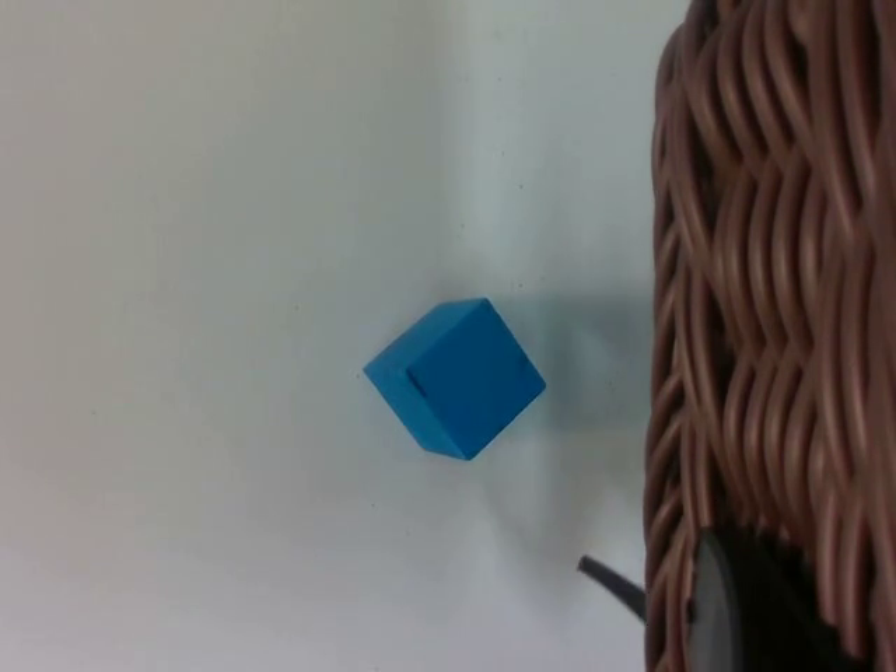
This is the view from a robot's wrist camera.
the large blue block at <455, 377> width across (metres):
0.063
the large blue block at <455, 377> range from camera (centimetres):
35.2
